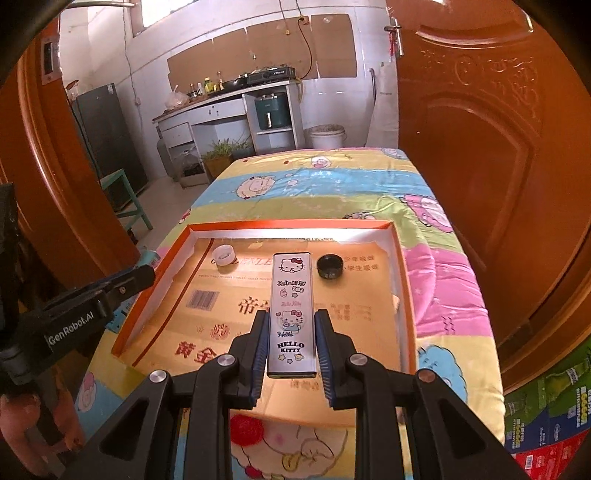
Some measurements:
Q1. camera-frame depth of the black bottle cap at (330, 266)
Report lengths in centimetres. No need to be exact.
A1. Approx. 25cm

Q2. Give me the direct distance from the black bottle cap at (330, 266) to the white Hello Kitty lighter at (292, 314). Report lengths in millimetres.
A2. Approx. 138mm

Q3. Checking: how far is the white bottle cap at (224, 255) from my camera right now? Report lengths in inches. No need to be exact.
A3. Approx. 12in

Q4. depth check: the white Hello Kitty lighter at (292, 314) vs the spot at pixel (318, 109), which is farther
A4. The spot at pixel (318, 109)

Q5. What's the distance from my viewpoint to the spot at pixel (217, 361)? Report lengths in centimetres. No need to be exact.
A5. Approx. 8cm

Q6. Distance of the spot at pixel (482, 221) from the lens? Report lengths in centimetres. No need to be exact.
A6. Approx. 45cm

